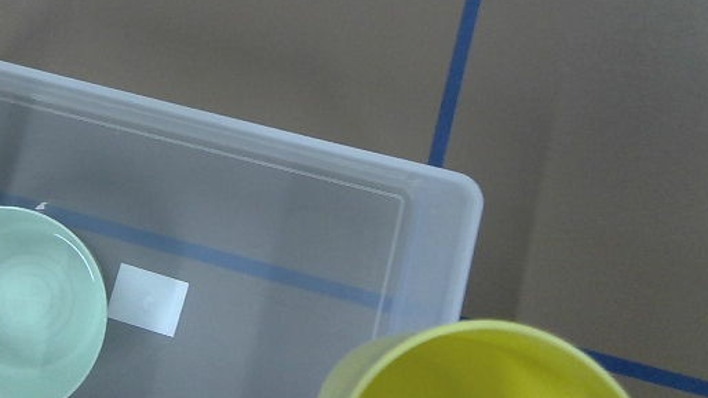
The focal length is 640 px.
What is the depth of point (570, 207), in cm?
38.5
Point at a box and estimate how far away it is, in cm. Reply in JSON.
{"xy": [310, 248], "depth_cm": 38.0}
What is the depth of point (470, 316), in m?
0.379
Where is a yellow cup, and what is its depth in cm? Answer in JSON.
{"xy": [493, 387], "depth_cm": 21.0}
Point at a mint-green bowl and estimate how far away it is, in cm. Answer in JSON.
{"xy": [2, 305], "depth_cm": 36.9}
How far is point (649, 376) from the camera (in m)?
0.377
